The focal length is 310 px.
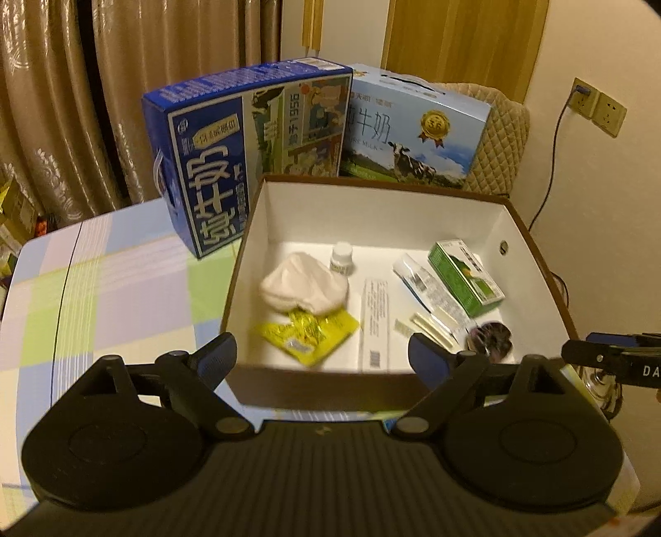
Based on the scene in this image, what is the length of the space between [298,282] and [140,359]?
21.2 cm

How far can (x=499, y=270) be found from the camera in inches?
15.60

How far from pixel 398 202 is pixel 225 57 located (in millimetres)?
1094

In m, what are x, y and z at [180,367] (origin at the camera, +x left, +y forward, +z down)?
(0.044, 0.084, 0.033)

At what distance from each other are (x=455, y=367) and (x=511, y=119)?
31.84 inches

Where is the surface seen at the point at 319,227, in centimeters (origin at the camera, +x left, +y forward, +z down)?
(0.5, 42.6, -4.7)

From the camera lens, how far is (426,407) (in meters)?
0.067

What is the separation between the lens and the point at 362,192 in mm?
379

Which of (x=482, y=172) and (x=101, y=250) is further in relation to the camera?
(x=482, y=172)

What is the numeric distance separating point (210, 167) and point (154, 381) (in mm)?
305

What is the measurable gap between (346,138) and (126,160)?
1164 mm

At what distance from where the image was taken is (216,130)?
1.007 ft

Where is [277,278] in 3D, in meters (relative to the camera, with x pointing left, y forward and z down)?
(0.049, 0.333, 0.018)

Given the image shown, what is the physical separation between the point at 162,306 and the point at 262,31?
3.824 feet

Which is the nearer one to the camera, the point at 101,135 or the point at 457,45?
the point at 457,45

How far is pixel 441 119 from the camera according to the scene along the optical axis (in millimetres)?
397

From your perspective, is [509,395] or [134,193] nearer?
[509,395]

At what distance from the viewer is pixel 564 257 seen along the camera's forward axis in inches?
27.03

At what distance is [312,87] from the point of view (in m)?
0.361

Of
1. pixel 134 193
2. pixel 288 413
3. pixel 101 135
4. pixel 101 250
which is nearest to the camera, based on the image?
pixel 288 413

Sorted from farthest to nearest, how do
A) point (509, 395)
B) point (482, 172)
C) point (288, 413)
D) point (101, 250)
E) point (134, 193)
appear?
point (134, 193), point (482, 172), point (101, 250), point (288, 413), point (509, 395)

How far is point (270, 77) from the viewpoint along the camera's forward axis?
318mm

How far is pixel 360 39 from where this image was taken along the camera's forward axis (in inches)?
21.25
